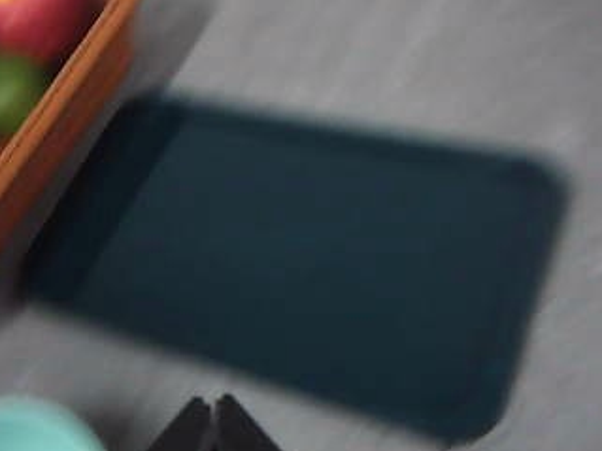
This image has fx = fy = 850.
1. Estimate the distance between the camera and the point at column 44, row 267. I need it in mm.
474
2. Depth of the point at column 34, row 427 from the viewer in mm?
373
3. Estimate the real-world distance between the point at column 325, row 431 and the point at column 44, row 267. I need it in mm.
190
4. I'd like the distance from the camera to the point at column 80, row 295. I need it in mm.
458
